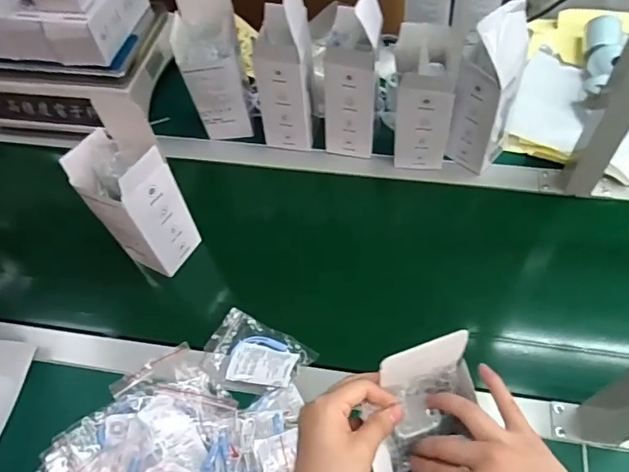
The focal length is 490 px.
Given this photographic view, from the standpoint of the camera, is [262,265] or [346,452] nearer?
[346,452]

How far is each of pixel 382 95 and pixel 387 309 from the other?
1.175ft

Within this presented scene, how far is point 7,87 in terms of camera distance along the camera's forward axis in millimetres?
811

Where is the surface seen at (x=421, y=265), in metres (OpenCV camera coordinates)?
(0.183, 0.051, 0.835)

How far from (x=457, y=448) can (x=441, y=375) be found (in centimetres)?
5.6

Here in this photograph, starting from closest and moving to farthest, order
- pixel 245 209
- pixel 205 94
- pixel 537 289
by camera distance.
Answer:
pixel 205 94 < pixel 537 289 < pixel 245 209

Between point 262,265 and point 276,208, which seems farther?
point 276,208

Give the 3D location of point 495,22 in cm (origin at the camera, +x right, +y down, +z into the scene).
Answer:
(20.7, -24.4, 56.3)

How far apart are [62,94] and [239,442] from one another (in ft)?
1.987

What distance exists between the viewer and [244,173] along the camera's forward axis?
991mm

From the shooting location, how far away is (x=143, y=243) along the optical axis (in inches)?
24.19

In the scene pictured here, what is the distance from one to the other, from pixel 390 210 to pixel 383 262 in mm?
93

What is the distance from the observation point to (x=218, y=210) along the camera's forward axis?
3.307ft

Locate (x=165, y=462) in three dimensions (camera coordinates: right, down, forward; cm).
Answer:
(-15.1, 23.0, 50.2)

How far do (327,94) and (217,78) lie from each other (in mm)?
158

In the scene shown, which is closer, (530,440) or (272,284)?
(530,440)

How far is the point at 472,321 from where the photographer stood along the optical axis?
898mm

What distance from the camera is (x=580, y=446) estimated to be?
515mm

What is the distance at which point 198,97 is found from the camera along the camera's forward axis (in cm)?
72.8

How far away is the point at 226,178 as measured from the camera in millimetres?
989

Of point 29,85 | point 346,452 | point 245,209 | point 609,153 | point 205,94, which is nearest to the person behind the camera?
point 346,452

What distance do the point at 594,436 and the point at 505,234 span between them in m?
0.342

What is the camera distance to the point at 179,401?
0.545m
